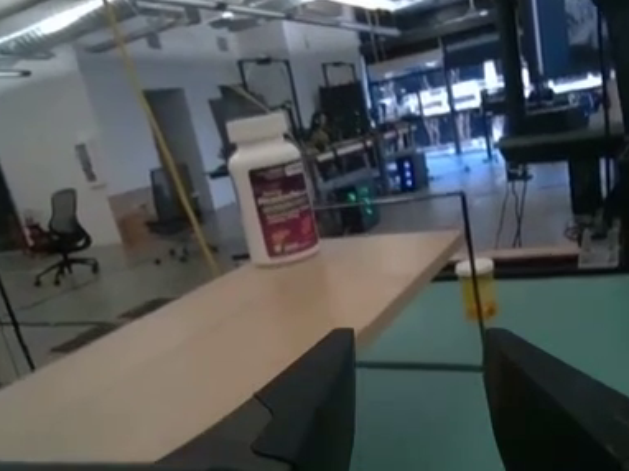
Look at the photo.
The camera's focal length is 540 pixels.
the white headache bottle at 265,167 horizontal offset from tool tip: 103 mm left.
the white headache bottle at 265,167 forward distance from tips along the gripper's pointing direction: 362 mm.
